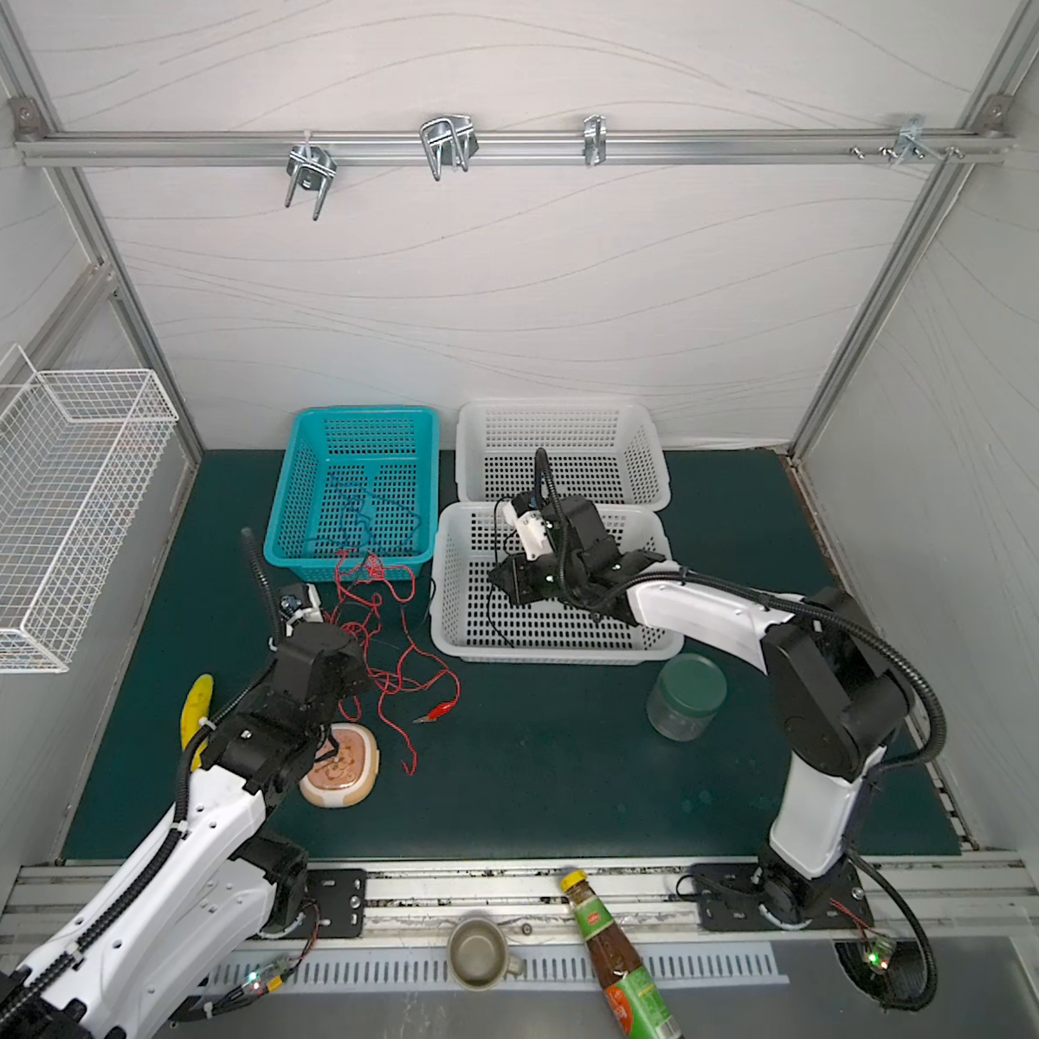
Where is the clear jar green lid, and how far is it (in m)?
(687, 696), 0.815 m
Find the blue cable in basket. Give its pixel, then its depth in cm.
(377, 519), 113.4 cm
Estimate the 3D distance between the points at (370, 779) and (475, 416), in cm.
64.9
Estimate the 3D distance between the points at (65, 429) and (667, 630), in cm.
78.3
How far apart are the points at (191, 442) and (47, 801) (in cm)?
65.3
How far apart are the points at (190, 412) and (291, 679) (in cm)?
77.9
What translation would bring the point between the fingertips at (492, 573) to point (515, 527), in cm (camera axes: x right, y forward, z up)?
3.0, -6.9, 6.9
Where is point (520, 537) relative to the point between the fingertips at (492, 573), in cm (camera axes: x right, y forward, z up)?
3.7, -7.8, 5.7
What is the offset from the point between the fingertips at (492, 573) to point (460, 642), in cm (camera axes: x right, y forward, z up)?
-4.8, 3.6, -10.9
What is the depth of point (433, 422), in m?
1.157
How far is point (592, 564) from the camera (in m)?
0.740
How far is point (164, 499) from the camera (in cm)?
117.9
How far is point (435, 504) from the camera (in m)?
1.027
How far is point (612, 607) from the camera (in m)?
0.700
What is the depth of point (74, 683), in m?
0.897
